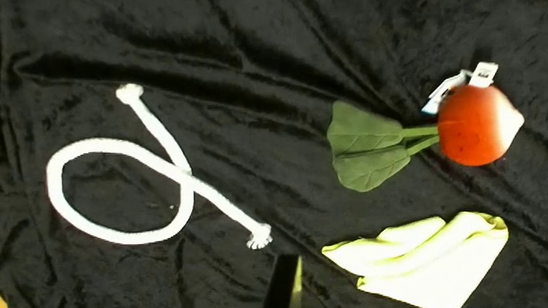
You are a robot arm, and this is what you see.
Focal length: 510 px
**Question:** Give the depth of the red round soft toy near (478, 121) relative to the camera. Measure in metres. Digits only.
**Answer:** 0.494

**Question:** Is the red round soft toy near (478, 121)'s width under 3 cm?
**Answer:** No

